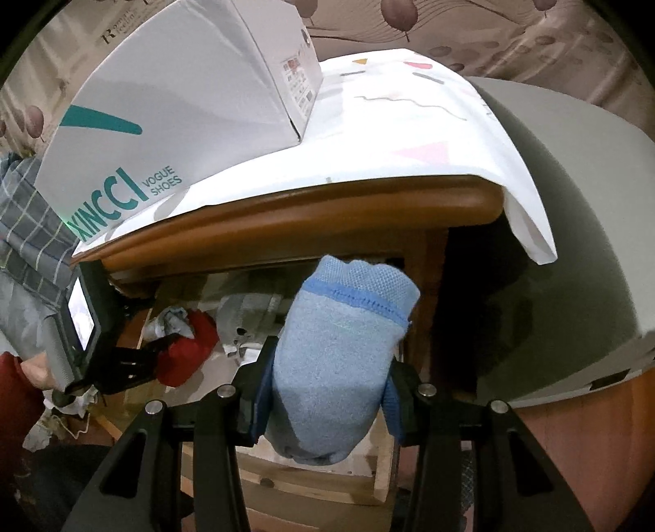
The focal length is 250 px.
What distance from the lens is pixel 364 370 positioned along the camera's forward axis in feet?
0.296

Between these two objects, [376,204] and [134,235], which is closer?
[376,204]

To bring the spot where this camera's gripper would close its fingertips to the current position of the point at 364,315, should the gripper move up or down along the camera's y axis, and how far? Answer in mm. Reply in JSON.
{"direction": "up", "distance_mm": 22}

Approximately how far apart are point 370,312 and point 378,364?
21 millimetres

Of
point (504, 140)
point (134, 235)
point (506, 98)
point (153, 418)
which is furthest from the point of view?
point (506, 98)

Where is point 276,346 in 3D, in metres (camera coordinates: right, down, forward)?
(-0.022, 0.031, 0.108)

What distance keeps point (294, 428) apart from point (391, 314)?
0.200 ft

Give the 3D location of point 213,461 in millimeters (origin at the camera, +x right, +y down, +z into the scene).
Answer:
(-29, 47, 47)

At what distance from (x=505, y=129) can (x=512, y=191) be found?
17.4 centimetres

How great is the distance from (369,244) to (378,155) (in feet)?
0.249

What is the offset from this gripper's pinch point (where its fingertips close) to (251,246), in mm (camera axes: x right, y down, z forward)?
(-41, -53, 0)

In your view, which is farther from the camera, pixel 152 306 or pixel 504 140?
pixel 152 306

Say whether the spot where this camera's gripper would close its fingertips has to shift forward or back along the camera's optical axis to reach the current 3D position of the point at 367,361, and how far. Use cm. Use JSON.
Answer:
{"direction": "back", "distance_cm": 3.8}

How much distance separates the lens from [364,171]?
0.296 ft

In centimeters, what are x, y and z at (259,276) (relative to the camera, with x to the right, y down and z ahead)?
(-9.0, -0.2, 33.1)

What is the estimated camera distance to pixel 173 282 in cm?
38.1

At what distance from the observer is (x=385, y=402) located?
9.0cm

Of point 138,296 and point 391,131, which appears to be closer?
point 391,131

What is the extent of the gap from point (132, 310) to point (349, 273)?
1.062ft

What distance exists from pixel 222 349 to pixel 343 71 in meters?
0.419

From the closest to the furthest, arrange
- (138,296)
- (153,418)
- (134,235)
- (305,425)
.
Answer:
(153,418) → (305,425) → (134,235) → (138,296)

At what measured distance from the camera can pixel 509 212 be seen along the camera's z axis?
89 millimetres

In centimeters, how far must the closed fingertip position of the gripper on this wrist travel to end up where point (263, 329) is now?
17.0

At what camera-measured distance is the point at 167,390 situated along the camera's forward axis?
1.056 feet

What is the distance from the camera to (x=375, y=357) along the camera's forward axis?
0.303ft

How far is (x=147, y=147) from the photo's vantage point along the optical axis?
0.373ft

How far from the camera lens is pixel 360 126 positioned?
11.7 cm
